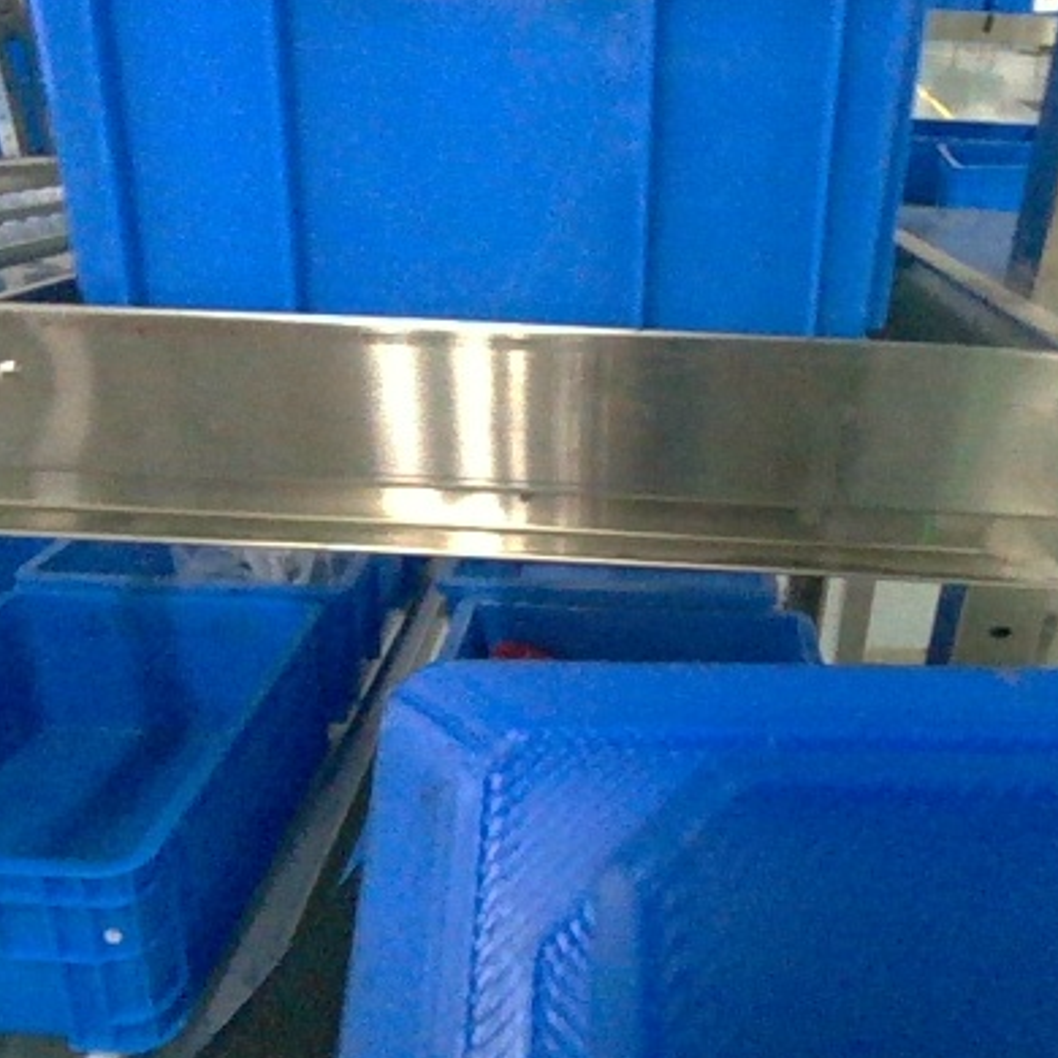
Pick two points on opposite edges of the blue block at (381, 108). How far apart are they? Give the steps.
True span ≈ 31.3 cm
Edge pixels: (55, 108), (904, 108)
Apparent span = 904 − 55 = 849 px
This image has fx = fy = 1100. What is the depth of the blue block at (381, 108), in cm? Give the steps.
Distance from the camera = focal length × true span ÷ apparent span = 1100 × 31.3 ÷ 849 = 40.6 cm
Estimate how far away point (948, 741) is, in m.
0.08
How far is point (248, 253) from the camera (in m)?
0.42
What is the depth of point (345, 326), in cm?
41.5
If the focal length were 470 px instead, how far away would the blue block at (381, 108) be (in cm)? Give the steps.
Distance from the camera = focal length × true span ÷ apparent span = 470 × 31.3 ÷ 849 = 17.3 cm
